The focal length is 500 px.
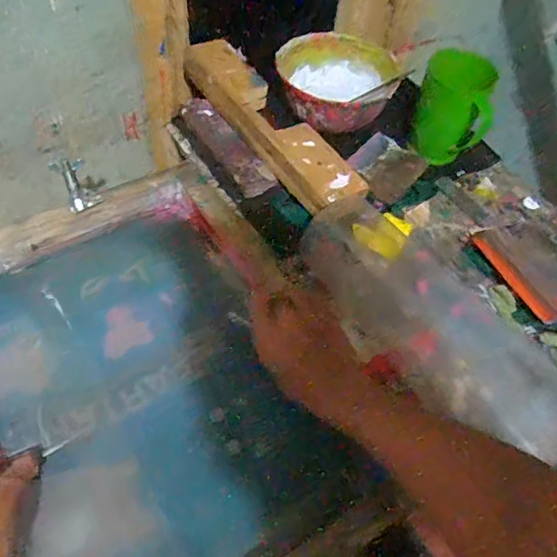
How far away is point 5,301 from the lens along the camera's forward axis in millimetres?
535

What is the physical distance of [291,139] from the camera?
640 millimetres

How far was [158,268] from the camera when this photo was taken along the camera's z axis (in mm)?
575

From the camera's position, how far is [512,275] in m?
0.586

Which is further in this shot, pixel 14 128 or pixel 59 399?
pixel 14 128

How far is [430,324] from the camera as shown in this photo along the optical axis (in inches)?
21.91

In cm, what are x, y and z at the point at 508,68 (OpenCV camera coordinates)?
(46.7, -42.7, 102.1)

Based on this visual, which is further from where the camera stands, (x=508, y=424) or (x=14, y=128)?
(x=14, y=128)

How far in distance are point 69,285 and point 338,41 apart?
0.523 meters

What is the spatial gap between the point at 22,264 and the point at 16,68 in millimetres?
223

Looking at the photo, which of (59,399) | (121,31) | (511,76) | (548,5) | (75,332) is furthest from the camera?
(511,76)

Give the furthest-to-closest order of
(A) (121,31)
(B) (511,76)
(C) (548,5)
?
1. (B) (511,76)
2. (C) (548,5)
3. (A) (121,31)

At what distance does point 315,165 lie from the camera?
0.608 metres

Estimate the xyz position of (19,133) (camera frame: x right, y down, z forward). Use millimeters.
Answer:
(-319, -178, 620)

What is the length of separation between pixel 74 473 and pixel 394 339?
340 mm

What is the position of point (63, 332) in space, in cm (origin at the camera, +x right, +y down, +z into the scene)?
(-22.8, 5.7, 53.5)

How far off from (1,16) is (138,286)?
0.313 meters

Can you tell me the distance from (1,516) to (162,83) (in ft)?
1.791

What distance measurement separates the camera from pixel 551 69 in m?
0.946

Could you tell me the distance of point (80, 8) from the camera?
21.99 inches

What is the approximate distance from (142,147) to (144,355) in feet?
1.156

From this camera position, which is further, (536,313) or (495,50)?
(495,50)

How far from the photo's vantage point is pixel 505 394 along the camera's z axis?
0.512 meters
